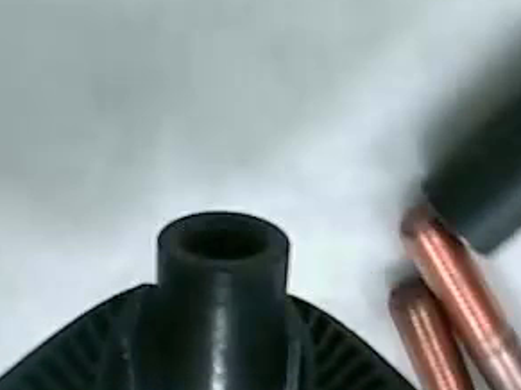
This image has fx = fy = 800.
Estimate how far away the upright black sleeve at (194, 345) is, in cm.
12.2
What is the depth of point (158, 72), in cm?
13.5
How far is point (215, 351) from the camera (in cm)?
11.8
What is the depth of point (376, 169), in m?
0.142
